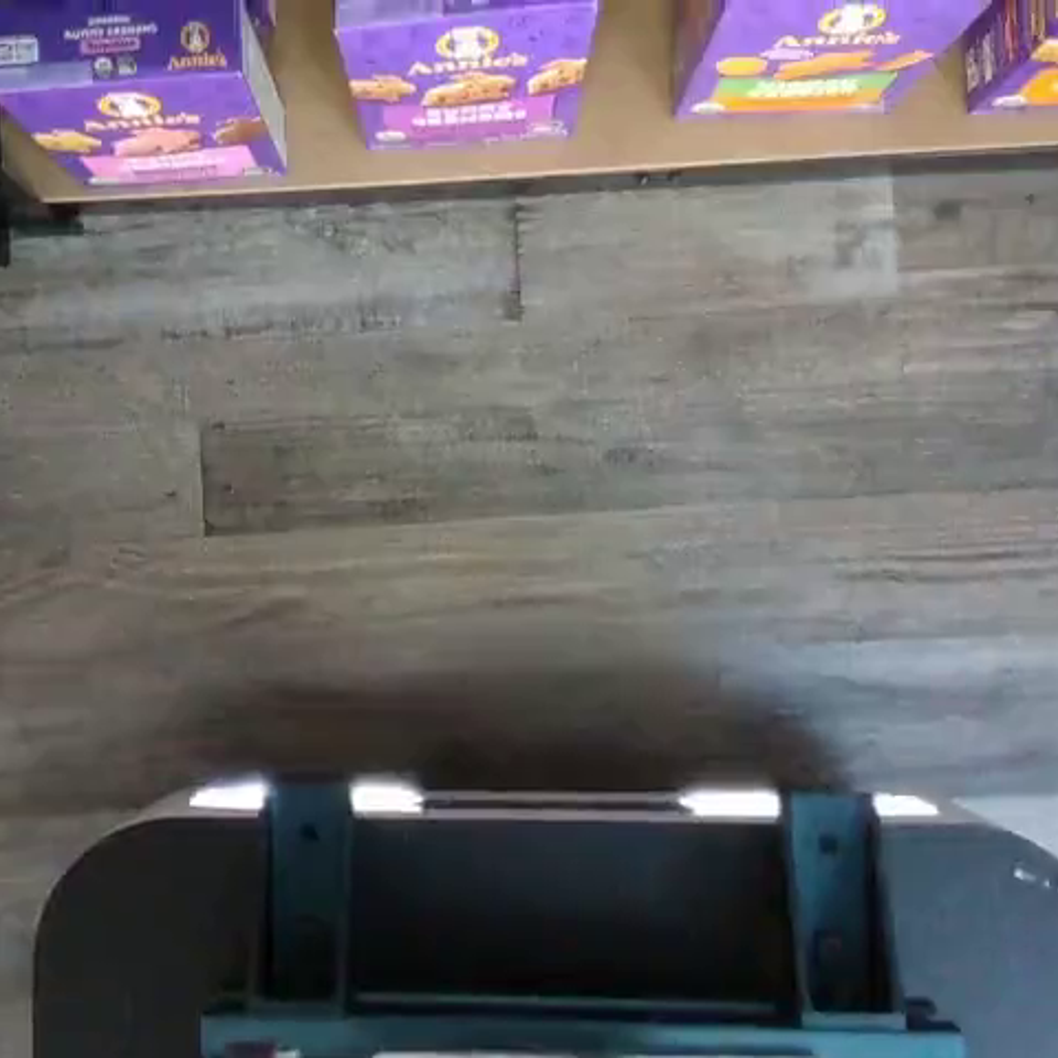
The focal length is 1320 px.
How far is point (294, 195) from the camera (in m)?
0.97
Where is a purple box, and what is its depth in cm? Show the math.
Pixel: (441, 71)
Edge pixels: (347, 73), (583, 73)
Size in pixels = 583 - 347 = 236 px
True size ≈ 13.9 cm
Distance from the camera = focal length · true size / size in pixels = 1320 · 13.9 / 236 = 77.7 cm
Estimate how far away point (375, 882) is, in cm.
62.6
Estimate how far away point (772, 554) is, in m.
0.94
